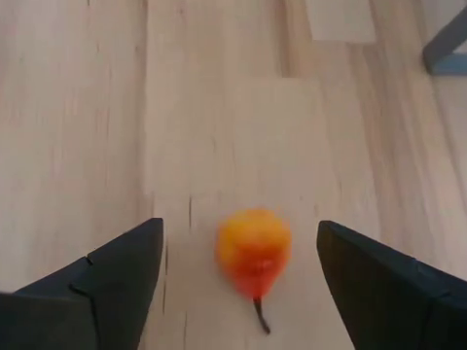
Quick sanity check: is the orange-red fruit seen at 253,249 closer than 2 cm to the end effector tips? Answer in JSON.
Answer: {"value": true}
